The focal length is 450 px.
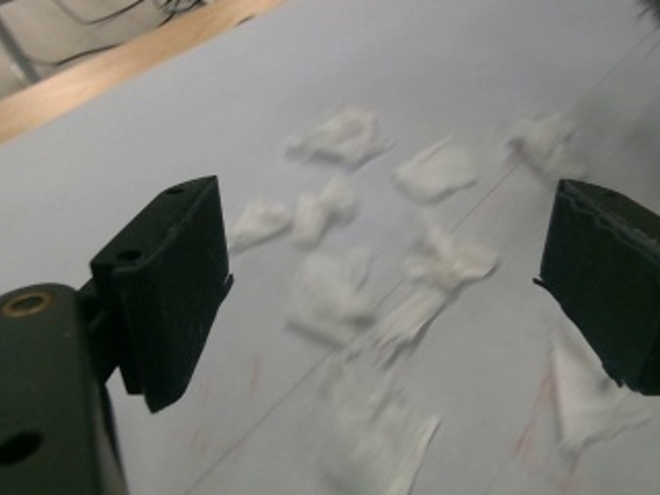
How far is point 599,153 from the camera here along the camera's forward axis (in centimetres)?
29.1

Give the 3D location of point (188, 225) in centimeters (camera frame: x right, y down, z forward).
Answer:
(-2.8, -0.4, 9.0)

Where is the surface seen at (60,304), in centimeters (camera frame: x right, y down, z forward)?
(-4.2, 0.9, 7.3)

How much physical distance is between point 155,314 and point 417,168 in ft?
0.773

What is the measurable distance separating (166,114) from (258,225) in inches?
5.75

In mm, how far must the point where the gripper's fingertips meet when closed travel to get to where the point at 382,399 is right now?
126

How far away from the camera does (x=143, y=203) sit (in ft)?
0.986

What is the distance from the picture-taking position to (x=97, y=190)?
31.1 centimetres

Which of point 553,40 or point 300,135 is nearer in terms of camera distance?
point 300,135

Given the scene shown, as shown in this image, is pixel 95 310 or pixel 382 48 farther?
pixel 382 48

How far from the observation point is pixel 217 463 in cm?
20.1

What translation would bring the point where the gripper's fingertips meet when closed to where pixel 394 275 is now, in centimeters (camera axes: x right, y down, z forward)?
(2.4, 2.0, 13.9)

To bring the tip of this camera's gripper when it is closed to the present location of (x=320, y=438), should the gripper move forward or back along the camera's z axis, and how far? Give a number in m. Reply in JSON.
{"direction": "forward", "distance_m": 0.095}

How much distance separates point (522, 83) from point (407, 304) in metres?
0.225

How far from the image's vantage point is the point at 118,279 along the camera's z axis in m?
0.074

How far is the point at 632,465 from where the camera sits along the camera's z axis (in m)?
0.181

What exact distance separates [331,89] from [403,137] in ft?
0.262

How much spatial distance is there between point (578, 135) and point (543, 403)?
198 mm

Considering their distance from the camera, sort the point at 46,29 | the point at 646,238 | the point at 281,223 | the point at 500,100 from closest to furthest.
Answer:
the point at 646,238 < the point at 281,223 < the point at 500,100 < the point at 46,29

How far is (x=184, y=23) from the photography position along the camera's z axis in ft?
1.584

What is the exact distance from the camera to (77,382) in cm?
5.8

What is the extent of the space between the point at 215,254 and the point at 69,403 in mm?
51

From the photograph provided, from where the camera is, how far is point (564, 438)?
0.623ft

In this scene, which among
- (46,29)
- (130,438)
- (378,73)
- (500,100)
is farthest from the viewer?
(46,29)

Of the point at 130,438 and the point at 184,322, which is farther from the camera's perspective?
the point at 130,438

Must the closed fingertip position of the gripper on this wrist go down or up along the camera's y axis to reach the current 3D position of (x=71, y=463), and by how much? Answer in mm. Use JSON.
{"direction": "down", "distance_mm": 27}

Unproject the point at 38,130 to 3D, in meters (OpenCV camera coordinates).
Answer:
(-0.225, -0.090, 0.359)
